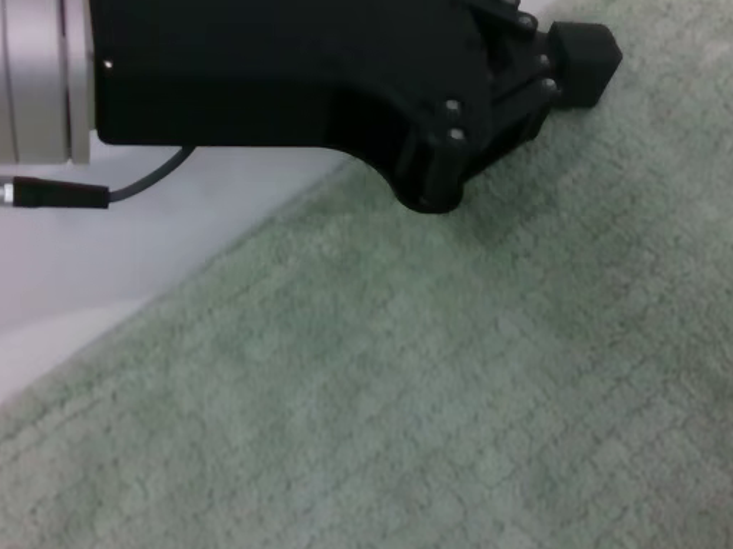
I'd like the distance from the camera to the spot at pixel (48, 92).
=> Roughly 19.1 centimetres
Which has more distance from the camera: the spot at pixel (253, 238) or the spot at pixel (627, 433)?
=> The spot at pixel (253, 238)
How far away from the viewer does the spot at pixel (43, 105) sit?
=> Roughly 19.2 centimetres
Report the point-to-point distance between the spot at pixel (696, 215) and the spot at pixel (627, 433).
=> Roughly 6.5 centimetres
